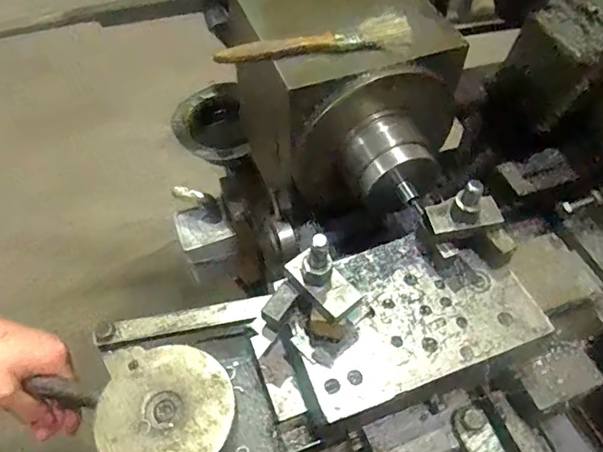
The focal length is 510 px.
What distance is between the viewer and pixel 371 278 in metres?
0.399

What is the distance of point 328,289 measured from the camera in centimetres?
35.2

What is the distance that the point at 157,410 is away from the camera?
36.9 centimetres

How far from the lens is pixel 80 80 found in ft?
5.817

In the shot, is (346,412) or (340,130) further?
(340,130)

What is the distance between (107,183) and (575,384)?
1.748 meters

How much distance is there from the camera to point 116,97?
1.854m

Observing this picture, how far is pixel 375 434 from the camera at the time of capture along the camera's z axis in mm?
384

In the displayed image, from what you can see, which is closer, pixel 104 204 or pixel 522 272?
pixel 522 272

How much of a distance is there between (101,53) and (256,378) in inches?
63.81

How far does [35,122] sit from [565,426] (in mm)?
1952

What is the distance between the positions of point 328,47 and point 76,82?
163.9 centimetres

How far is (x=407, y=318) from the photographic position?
379 millimetres

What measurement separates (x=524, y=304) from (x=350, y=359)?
141 millimetres

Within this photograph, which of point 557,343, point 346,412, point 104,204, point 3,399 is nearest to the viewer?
point 346,412

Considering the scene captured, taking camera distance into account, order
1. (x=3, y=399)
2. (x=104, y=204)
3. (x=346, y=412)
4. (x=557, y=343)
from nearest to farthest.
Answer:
(x=346, y=412) < (x=3, y=399) < (x=557, y=343) < (x=104, y=204)

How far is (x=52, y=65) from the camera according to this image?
5.705 feet

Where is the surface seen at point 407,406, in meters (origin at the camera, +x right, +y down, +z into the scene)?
(0.083, 0.141, 0.398)

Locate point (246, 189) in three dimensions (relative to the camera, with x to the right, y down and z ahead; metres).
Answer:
(-0.080, -0.052, 0.730)

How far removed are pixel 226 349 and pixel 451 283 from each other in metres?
0.193

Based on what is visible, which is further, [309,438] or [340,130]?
[340,130]

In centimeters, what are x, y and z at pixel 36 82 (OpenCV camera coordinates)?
(-92.1, -50.1, 174.9)

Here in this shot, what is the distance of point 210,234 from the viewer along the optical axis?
0.760 meters
